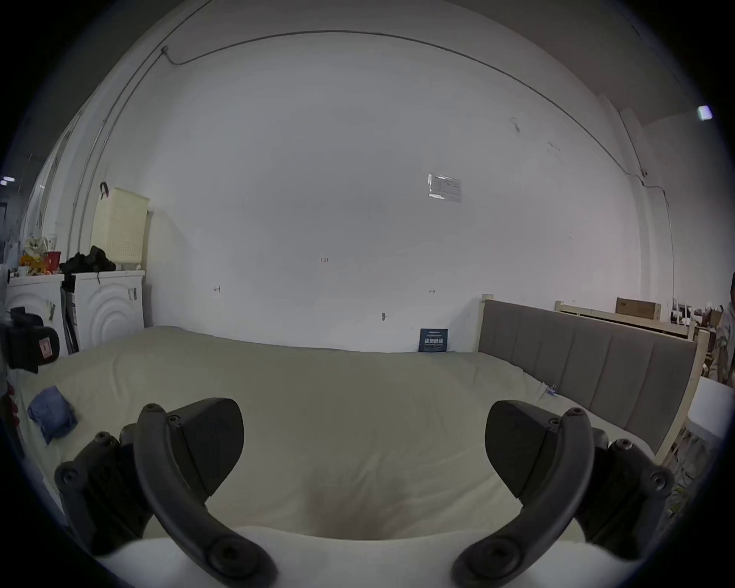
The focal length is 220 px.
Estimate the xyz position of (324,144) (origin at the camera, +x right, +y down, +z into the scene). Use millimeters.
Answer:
(-254, -894, 1081)

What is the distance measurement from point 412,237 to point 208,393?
117.6 cm

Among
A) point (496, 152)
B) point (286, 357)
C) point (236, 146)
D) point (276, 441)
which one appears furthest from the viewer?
point (496, 152)

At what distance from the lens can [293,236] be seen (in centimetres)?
111.4

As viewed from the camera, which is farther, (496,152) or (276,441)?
(496,152)

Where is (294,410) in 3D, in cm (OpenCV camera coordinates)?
(-20.3, 32.2, 52.9)

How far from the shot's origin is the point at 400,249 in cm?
117.4

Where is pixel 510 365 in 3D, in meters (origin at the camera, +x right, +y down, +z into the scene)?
(0.641, 0.319, 0.805)

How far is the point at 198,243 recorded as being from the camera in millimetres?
1055

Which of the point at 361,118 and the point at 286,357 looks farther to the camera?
the point at 361,118

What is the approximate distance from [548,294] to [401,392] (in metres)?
1.458

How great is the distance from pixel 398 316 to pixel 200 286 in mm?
1213

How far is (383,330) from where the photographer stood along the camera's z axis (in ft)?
3.928

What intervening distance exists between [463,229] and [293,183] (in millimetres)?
1031

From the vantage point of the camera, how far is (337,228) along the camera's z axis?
1.133 m

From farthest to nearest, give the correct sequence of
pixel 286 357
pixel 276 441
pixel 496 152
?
1. pixel 496 152
2. pixel 286 357
3. pixel 276 441

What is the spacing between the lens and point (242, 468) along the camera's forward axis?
285mm

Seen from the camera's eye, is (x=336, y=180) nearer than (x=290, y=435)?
No

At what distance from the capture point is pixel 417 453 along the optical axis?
0.395m

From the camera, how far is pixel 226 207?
41.66 inches

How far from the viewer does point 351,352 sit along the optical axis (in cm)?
109.7

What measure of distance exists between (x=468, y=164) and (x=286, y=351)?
5.152ft

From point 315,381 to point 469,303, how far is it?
99.0 cm
